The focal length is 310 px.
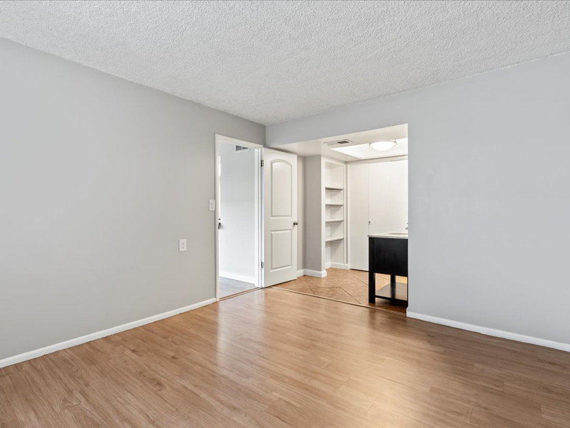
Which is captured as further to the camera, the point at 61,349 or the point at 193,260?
the point at 193,260

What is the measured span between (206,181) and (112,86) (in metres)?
1.36

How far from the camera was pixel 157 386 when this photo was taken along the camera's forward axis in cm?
203

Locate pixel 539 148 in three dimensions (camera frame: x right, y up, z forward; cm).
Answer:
(214, 55, 259)

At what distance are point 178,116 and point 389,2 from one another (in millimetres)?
2467

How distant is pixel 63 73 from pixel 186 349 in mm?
2535

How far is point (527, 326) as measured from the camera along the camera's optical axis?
265 centimetres

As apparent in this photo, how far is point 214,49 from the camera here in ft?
8.21

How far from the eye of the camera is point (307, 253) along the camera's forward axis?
5576mm

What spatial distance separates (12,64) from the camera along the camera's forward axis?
240cm

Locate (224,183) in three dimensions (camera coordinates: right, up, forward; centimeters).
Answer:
(-102, 51, 530)

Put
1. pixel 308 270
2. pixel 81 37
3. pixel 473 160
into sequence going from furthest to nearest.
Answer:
1. pixel 308 270
2. pixel 473 160
3. pixel 81 37

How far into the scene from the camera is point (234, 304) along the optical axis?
151 inches

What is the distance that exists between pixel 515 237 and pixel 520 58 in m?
1.52

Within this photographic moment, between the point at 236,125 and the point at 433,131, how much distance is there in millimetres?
2462

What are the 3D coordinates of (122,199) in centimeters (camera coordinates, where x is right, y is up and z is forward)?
(-157, 14, 303)

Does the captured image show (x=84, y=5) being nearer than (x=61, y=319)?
Yes

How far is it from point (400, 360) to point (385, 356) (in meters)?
0.12

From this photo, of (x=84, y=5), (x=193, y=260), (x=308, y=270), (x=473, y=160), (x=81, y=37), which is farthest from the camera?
(x=308, y=270)

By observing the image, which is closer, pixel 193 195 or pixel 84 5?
pixel 84 5

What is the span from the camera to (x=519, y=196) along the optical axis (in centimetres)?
268

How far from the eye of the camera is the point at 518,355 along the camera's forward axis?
2408 millimetres

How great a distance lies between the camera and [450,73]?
2.87 m
